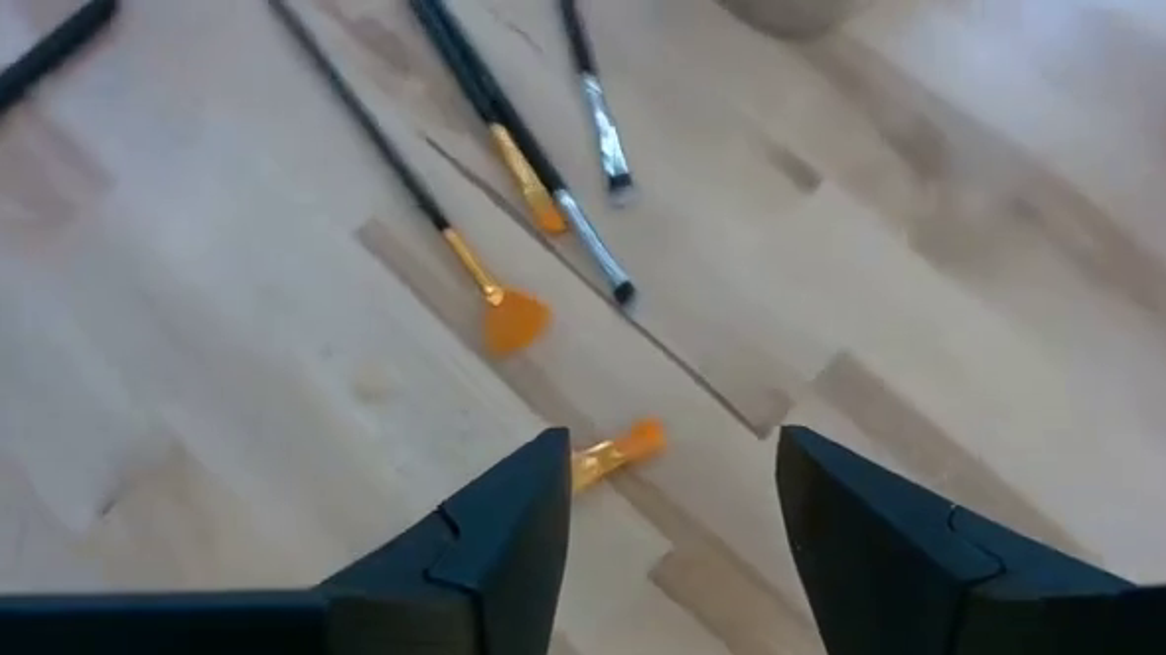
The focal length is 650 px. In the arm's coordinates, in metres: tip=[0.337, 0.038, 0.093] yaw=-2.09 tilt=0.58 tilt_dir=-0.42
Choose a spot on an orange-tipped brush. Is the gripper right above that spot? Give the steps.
Orange-tipped brush: pixel (594, 462)
Where the gripper would land: (681, 476)
Offset right in the image ≈ -0.029 m
Offset up in the image ≈ 0.004 m
Image right, in the arm's axes = (cos(yaw), sin(yaw)) = (cos(-2.09), sin(-2.09)) = (-0.496, -0.868)
Image up, in the arm's axes = (-sin(yaw), cos(yaw)) = (0.868, -0.496)
Move = offset right · image right + offset up · image up = -0.029 · (-0.496, -0.868) + 0.004 · (0.868, -0.496) = (0.018, 0.023) m
Target = tip + move = (0.337, 0.038) + (0.018, 0.023) = (0.355, 0.061) m
Distance to move = √(0.018² + 0.023²) = 0.029 m
Lined up (within 0.02 m)? 0.029 ≥ 0.02, so no
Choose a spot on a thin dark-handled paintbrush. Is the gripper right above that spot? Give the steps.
Thin dark-handled paintbrush: pixel (616, 168)
Where the gripper would land: (681, 476)
Offset right in the image ≈ -0.023 m
Offset up in the image ≈ 0.108 m
Image right, in the arm's axes = (cos(yaw), sin(yaw)) = (cos(-2.09), sin(-2.09)) = (-0.496, -0.868)
Image up, in the arm's axes = (-sin(yaw), cos(yaw)) = (0.868, -0.496)
Move = offset right · image right + offset up · image up = -0.023 · (-0.496, -0.868) + 0.108 · (0.868, -0.496) = (0.105, -0.034) m
Target = tip + move = (0.337, 0.038) + (0.105, -0.034) = (0.442, 0.004) m
Distance to move = √(0.105² + (-0.034)²) = 0.110 m
Lined up (within 0.02 m)? 0.110 ≥ 0.02, so no
